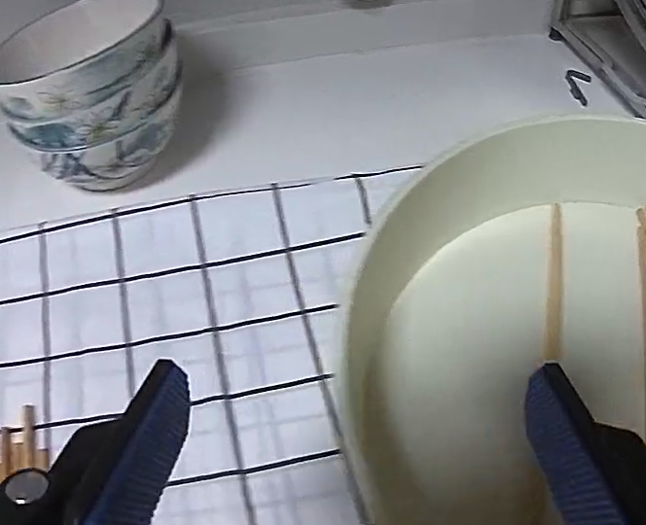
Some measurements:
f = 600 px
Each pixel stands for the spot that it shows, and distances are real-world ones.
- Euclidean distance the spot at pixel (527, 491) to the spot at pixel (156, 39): 30 centimetres
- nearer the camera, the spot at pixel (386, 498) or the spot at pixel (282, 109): the spot at pixel (386, 498)
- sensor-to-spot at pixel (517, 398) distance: 25 centimetres
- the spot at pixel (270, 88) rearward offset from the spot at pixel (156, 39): 13 centimetres
